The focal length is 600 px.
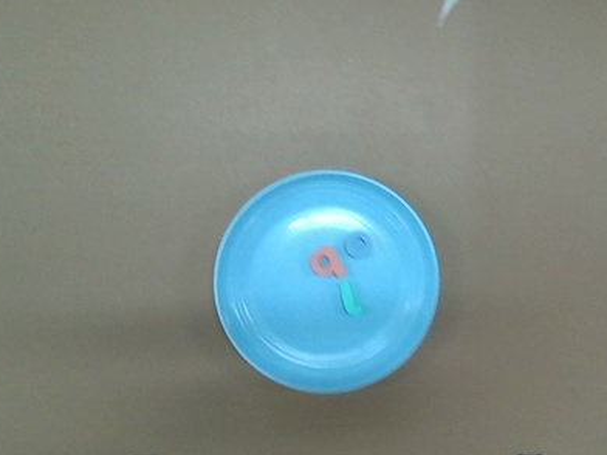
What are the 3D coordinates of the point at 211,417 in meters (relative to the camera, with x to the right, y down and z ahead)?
(-0.083, 0.174, 0.559)

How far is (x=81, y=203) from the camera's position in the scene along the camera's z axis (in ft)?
1.800

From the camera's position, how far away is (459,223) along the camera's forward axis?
55.0 centimetres

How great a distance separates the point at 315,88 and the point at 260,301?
196mm

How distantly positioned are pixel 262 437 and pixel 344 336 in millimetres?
122

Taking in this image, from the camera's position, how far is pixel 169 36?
1.775ft

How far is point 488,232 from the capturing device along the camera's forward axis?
55.1 cm

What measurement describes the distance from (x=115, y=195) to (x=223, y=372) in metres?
0.184

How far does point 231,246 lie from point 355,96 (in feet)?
0.570

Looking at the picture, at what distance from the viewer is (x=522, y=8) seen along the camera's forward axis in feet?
1.770

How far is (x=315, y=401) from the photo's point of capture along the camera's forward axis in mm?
559

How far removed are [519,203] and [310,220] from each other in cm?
19.8

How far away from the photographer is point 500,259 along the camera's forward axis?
0.552 m

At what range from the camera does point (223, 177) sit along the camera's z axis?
1.797 feet

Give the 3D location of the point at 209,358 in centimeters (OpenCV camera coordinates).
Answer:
(-8.4, 11.9, 55.6)

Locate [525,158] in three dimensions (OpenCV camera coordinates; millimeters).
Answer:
(209, -65, 547)

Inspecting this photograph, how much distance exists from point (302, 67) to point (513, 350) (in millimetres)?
331

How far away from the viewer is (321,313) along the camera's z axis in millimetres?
547
